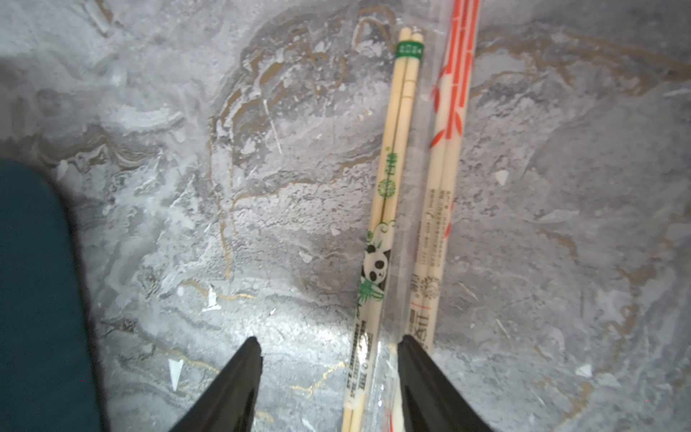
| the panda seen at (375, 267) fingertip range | 3.7 centimetres |
